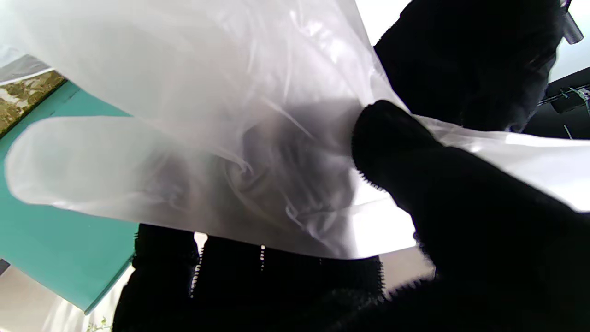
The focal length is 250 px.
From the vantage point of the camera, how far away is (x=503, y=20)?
0.462ft

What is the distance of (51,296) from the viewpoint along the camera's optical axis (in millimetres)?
465

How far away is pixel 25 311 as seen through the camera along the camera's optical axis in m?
0.441

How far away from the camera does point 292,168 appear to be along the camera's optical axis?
10.7cm

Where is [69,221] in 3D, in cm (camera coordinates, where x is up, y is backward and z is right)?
(-4.8, -21.0, -18.3)

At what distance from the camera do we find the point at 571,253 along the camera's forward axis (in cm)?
4.3

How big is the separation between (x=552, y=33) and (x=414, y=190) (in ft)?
0.496

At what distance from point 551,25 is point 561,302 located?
0.165 meters

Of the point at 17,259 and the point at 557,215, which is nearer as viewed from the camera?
the point at 557,215

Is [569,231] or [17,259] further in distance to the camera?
[17,259]

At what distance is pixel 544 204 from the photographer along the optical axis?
0.156ft

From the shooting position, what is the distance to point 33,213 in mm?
203

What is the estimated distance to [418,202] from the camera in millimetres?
63

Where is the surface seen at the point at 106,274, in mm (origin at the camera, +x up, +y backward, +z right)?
(-94, -213, -154)

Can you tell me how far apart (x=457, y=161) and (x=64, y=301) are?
0.676 metres

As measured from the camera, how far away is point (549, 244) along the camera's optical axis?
0.045 metres

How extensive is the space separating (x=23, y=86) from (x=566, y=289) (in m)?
0.303

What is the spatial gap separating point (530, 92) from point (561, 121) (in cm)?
344.3

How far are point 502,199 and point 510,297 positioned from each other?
0.061 ft

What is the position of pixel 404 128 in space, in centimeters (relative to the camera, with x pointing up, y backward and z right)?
(1.1, -7.6, 3.5)
